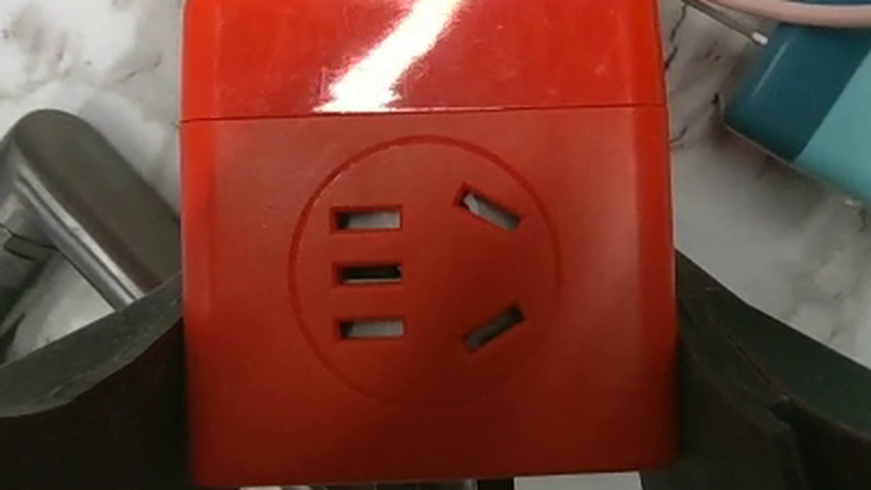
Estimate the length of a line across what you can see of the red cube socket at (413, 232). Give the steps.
Actual size ≈ 5.8 cm
Opposite edges: (183, 240), (670, 225)
Size in the image = √((670 - 183)² + (240 - 225)²) = 487 px
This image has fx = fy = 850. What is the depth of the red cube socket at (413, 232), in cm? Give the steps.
Depth = focal length · actual size / size in the image = 850 · 5.8 / 487 = 10.1 cm
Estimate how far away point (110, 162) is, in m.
0.181
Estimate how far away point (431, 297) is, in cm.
9.8
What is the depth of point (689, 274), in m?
0.120
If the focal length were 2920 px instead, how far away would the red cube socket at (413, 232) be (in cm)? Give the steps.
Depth = focal length · actual size / size in the image = 2920 · 5.8 / 487 = 34.8 cm
